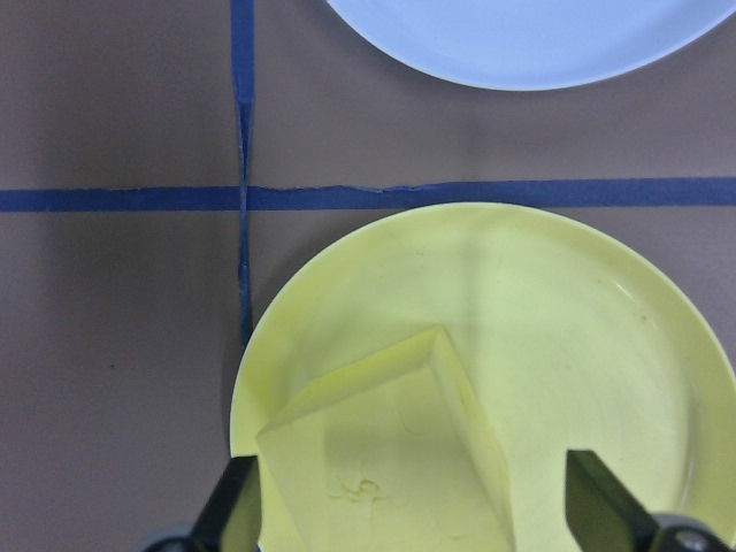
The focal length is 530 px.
Say whether the yellow plate at pixel (597, 345) sits closer to the lens than the yellow block at pixel (381, 459) does.
A. No B. Yes
Answer:
A. No
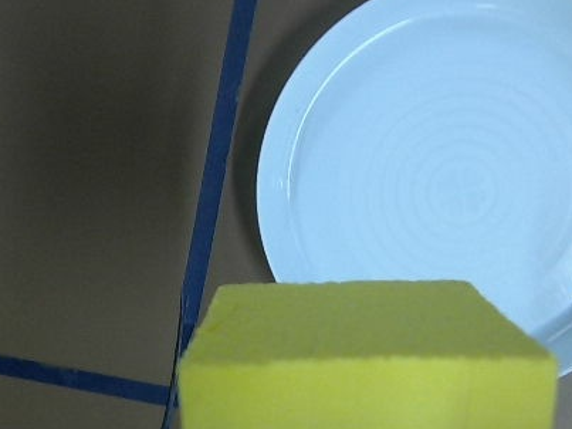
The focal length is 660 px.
Say whether the surface at (105, 257) sits closer to the lens than the surface at (371, 310) does.
A. Yes B. No
Answer:
B. No
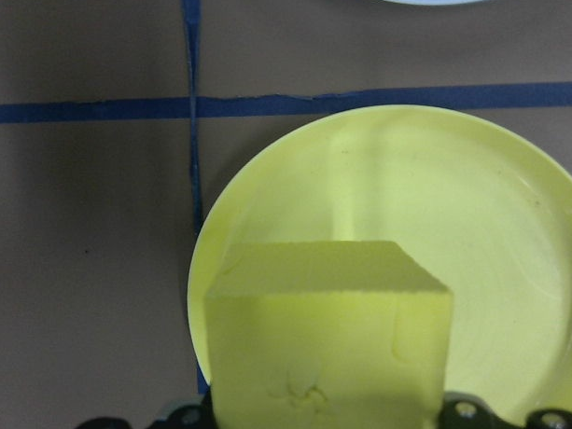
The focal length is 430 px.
Say whether the yellow foam block at pixel (327, 339) sits closer to the lens than the round yellow plastic plate at pixel (486, 260) does.
A. Yes B. No
Answer:
A. Yes
